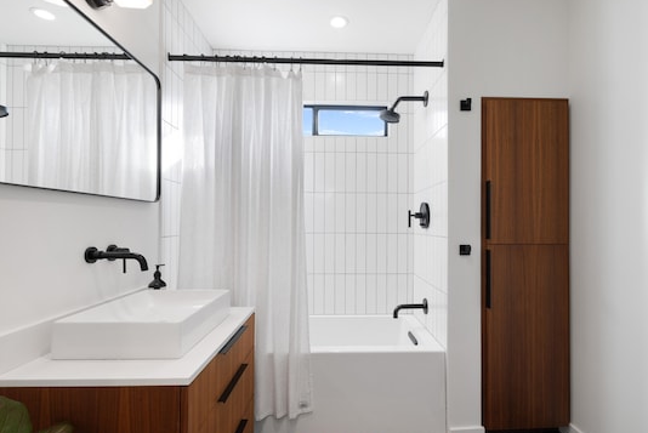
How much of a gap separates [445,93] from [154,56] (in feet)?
5.00

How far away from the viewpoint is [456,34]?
226 centimetres

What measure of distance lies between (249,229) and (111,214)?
665 mm

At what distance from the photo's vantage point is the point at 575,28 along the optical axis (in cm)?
221

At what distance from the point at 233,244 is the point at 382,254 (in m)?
1.46

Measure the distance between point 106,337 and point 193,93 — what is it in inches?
54.4

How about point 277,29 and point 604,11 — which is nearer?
point 604,11

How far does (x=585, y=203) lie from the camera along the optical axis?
2.08 m

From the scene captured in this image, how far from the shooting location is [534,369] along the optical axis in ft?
7.08

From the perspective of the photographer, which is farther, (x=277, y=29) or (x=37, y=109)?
(x=277, y=29)

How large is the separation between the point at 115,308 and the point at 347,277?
198cm

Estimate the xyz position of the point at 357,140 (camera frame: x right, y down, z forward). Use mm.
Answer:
(271, -610, 3321)

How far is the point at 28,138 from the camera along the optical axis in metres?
1.30

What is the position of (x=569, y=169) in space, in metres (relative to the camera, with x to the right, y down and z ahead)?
(1.35, -0.26, 2.20)

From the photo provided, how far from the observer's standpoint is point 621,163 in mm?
1821

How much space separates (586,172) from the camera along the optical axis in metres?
2.07

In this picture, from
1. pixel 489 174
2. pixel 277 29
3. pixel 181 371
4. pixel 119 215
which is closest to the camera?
pixel 181 371

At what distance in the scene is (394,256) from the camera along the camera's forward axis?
3.32 meters

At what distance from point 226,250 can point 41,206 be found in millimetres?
944

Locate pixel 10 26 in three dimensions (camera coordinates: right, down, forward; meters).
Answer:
(-0.89, -0.54, 1.25)

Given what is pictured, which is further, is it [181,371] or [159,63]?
[159,63]

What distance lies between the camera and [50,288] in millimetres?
1420

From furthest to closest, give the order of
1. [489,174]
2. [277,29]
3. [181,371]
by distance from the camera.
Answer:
[277,29] > [489,174] > [181,371]
